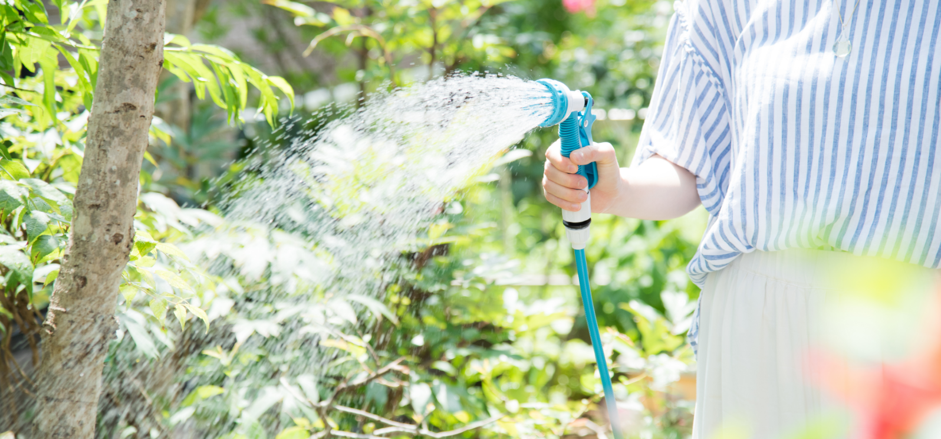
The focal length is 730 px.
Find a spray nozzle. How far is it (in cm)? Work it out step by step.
Pixel: (572, 141)
Endpoints: (565, 85), (583, 247)
Size in pixels = √((583 − 565)² + (247 − 85)²) = 163 px
True size ≈ 21.0 cm
Distance = focal length × true size ÷ size in pixels = 730 × 21.0 ÷ 163 = 94.0 cm
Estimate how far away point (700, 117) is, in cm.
102.1
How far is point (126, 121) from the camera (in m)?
0.85
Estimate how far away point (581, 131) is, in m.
0.95
